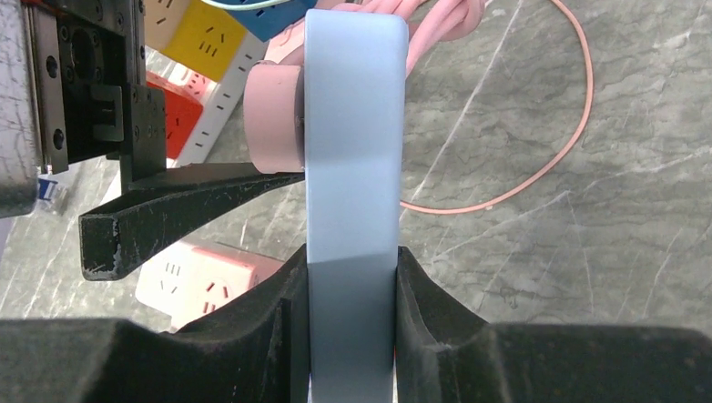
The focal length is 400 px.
**Question:** Need depth of point (517, 262) from the camera. I need it in centimeters. Tell me briefly.
**Answer:** Around 23 centimetres.

**Question:** So which is further, point (233, 50) or point (45, 62)? Tell me briefly.
**Answer:** That's point (233, 50).

**Question:** Do you think point (178, 128) or point (3, 85) is closer to the camera? Tell me briefly.
**Answer:** Point (3, 85) is closest.

